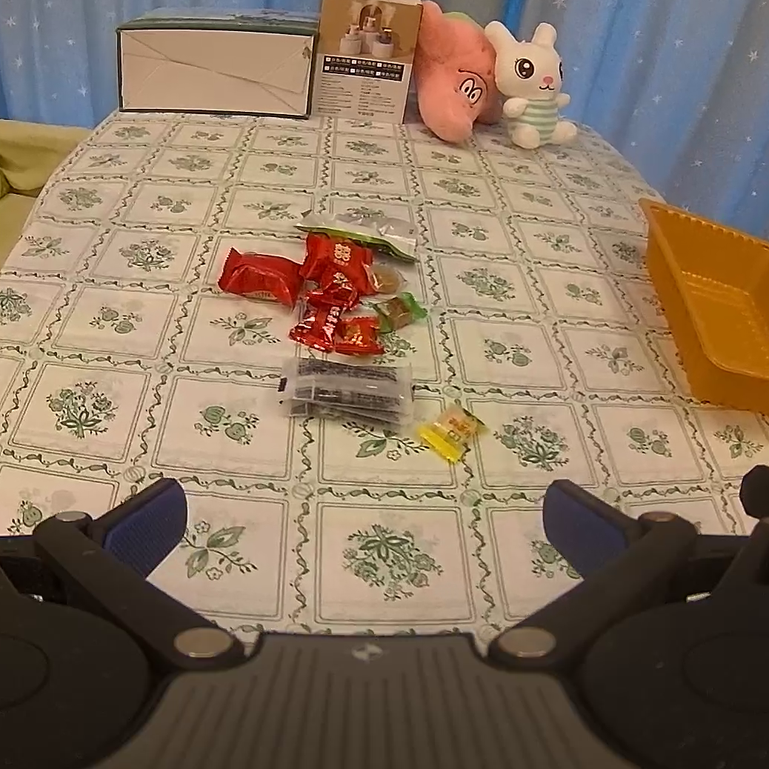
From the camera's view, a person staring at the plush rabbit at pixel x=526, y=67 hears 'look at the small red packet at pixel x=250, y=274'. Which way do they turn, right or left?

Left.

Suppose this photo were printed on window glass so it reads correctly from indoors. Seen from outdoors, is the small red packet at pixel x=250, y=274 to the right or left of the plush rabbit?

Right.

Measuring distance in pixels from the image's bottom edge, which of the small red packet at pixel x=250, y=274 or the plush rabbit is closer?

The small red packet.

